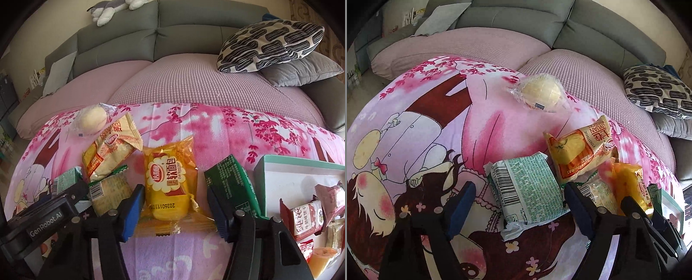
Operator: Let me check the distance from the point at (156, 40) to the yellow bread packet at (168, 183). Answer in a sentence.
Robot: A straight line from the point at (156, 40) to the yellow bread packet at (168, 183) would be 88.4 centimetres long.
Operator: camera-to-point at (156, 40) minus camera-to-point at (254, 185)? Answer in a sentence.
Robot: The depth of the point at (156, 40) exceeds that of the point at (254, 185) by 46.8 centimetres.
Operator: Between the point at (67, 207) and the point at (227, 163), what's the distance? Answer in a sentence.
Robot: The point at (227, 163) lies at a distance from the point at (67, 207) of about 14.8 centimetres.
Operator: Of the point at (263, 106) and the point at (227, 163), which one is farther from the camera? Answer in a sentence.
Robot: Checking the point at (227, 163) against the point at (263, 106), the farther from the camera turns out to be the point at (263, 106).
